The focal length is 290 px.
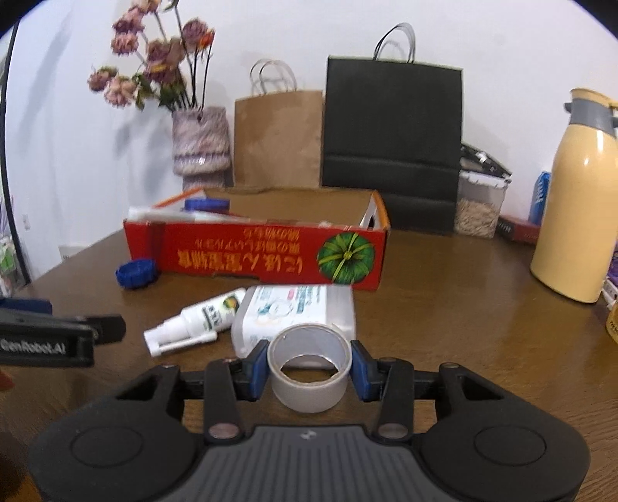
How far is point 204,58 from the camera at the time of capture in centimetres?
51.7

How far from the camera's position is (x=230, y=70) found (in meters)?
0.53

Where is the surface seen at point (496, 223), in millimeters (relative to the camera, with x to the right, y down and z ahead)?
(369, -110, 475)

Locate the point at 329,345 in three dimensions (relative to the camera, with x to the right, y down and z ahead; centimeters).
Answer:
(1.0, 3.4, 14.4)

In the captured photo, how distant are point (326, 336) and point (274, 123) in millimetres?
517

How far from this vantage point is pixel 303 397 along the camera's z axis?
0.12m

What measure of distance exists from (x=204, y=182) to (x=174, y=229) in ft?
1.02

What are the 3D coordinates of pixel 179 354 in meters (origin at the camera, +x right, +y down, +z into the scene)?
(-0.105, 0.061, 0.209)

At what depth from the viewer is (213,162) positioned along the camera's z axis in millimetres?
541

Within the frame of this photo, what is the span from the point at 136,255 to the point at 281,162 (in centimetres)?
33.7

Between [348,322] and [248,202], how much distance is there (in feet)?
1.29

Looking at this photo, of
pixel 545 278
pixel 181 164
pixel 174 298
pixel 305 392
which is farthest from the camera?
pixel 181 164

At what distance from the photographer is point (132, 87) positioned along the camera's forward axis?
0.40 metres

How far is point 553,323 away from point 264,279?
34.6 centimetres

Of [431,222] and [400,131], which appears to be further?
[431,222]

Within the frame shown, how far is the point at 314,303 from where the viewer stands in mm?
202

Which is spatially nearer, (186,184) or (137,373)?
(137,373)

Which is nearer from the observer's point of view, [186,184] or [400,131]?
[400,131]

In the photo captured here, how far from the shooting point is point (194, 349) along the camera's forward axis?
0.709 feet

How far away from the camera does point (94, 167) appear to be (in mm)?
713

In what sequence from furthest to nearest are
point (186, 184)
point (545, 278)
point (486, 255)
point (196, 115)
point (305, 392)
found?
1. point (186, 184)
2. point (196, 115)
3. point (486, 255)
4. point (545, 278)
5. point (305, 392)

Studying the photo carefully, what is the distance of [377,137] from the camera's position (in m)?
0.45

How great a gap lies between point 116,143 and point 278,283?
2.556 ft
